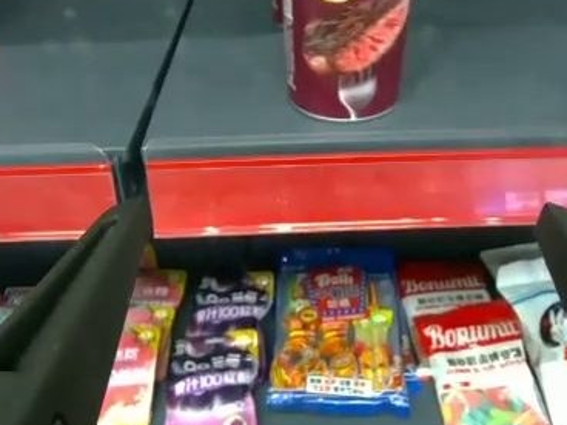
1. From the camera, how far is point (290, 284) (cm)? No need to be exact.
From where the picture was taken, point (290, 284) is about 67 centimeters away.
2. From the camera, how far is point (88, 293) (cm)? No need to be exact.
The estimated depth of point (88, 293) from the camera is 10 centimeters.
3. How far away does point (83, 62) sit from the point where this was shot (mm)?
The camera is separated from point (83, 62) by 353 millimeters.
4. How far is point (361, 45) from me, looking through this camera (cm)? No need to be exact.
The camera is separated from point (361, 45) by 25 centimeters.
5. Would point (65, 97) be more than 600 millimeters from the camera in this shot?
no
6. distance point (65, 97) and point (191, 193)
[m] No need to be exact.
Taking depth into account, point (65, 97) and point (191, 193) are 0.12 meters apart.
